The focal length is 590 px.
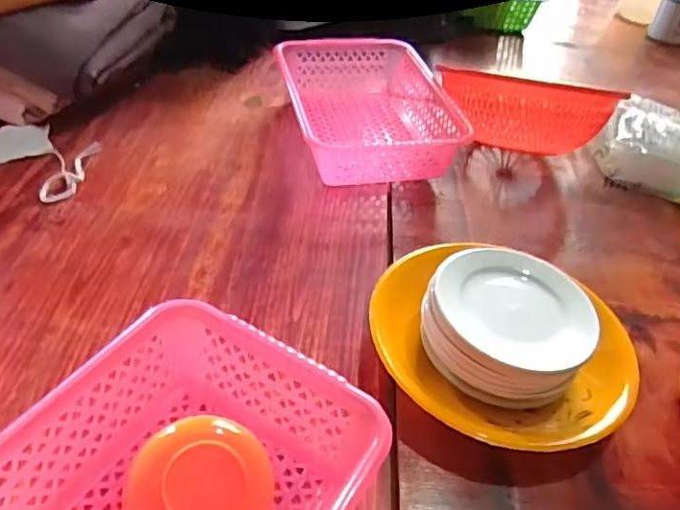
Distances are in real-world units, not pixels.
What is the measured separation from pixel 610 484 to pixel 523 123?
0.436 m

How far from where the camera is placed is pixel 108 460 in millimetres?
456

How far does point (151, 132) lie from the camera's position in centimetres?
80.9

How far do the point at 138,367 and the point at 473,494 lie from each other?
285 mm

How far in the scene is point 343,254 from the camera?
0.661m

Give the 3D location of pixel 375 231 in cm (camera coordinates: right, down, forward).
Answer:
(4.2, -2.8, 69.9)

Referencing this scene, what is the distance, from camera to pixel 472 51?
45.48 inches

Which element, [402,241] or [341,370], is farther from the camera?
[402,241]

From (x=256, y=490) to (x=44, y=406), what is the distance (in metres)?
0.155

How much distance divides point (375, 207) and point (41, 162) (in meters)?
0.418

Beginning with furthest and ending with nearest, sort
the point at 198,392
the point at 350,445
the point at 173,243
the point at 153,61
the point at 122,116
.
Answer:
1. the point at 153,61
2. the point at 122,116
3. the point at 173,243
4. the point at 198,392
5. the point at 350,445

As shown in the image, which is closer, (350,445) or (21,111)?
(350,445)

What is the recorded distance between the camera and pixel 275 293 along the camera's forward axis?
60.8 cm

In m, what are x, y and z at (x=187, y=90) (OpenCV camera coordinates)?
(-0.237, -0.255, 0.919)

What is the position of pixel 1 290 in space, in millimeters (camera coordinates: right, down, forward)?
(-328, 35, 573)

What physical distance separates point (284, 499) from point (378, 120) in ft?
2.002

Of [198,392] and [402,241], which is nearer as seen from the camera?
[198,392]

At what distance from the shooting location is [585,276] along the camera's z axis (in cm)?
70.3

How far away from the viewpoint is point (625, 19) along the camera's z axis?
1388mm

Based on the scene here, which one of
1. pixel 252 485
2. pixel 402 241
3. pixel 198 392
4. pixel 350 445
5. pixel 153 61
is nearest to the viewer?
pixel 252 485

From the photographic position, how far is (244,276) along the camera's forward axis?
621 millimetres

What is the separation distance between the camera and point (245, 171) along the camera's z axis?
76.1 cm

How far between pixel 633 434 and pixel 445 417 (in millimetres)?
177
